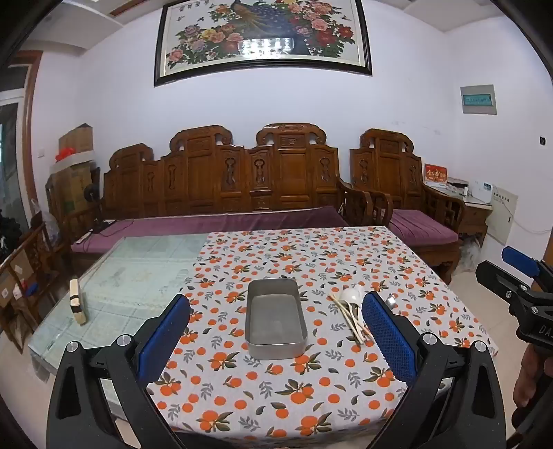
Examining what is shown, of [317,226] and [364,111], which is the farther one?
[364,111]

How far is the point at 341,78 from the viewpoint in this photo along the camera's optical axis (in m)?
1.289

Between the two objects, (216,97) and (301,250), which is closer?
(301,250)

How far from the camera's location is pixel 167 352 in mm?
81

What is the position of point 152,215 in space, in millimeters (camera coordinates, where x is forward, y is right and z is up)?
(1568, -1040, 166)

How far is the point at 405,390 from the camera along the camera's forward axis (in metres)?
0.266

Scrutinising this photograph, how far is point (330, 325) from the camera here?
1.489 ft

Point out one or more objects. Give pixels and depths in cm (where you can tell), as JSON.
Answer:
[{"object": "armchair", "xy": [408, 193], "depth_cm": 153.0}, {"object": "empty grey metal tray", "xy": [275, 319], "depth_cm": 47.6}, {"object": "small wooden brush", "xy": [78, 302]}, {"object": "carved wooden sofa", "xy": [225, 187], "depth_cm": 153.9}, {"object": "orange-print tablecloth", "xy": [311, 256], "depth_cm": 74.5}]

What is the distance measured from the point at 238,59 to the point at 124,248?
60.81 inches

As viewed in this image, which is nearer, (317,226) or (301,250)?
(301,250)

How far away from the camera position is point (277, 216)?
1.432 m

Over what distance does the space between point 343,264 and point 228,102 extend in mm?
1438

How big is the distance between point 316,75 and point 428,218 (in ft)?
4.579

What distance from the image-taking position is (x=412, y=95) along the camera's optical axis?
4.242 ft

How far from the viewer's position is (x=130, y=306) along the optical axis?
500 millimetres

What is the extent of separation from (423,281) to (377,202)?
2.317ft

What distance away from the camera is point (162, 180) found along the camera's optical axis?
152.3cm

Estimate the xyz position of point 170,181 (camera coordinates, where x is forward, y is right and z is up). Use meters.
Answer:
(1.526, -0.849, 0.434)
